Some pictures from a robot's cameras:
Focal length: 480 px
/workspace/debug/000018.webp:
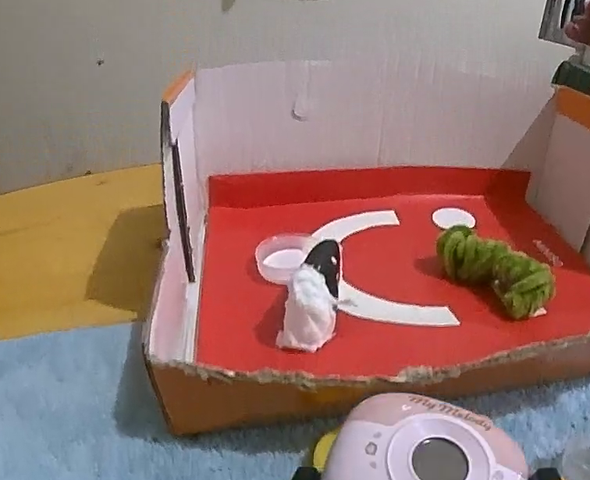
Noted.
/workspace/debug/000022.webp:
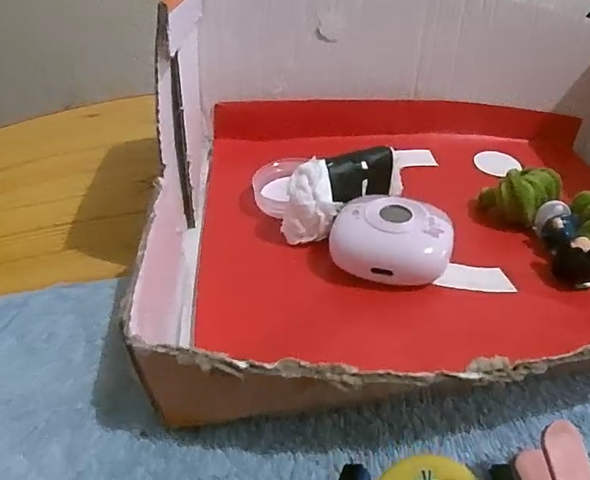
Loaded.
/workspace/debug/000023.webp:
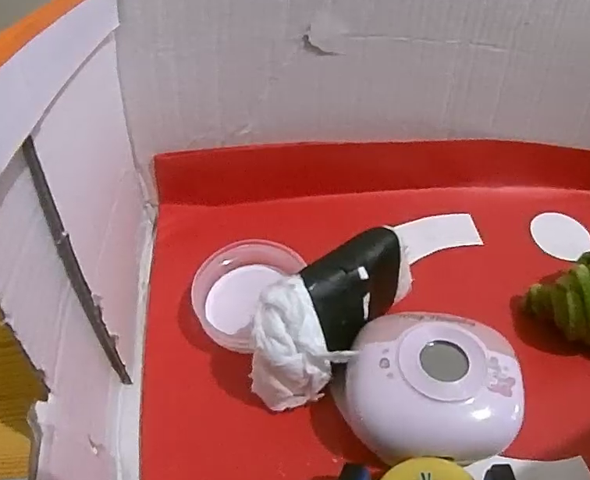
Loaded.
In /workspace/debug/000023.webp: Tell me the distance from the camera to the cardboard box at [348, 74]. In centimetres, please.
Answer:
18.3 cm
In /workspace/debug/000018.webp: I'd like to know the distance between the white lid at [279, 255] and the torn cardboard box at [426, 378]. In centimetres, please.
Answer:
15.6 cm
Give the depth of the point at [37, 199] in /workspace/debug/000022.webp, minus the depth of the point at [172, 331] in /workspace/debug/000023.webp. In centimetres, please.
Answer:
12.7 cm
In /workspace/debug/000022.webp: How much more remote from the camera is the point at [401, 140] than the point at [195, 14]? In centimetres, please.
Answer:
7.9 cm
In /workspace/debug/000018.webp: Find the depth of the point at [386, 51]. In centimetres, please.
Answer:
124.9 cm
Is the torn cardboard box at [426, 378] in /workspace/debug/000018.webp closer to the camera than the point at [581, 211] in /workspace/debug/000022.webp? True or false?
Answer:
true
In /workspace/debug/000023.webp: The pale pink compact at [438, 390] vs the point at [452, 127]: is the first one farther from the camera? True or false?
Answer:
false
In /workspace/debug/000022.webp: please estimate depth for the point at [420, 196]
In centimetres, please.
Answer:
25.8 cm
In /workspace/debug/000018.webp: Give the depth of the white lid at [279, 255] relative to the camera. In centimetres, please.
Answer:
29.9 cm
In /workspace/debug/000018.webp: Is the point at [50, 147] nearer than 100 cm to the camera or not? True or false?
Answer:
false
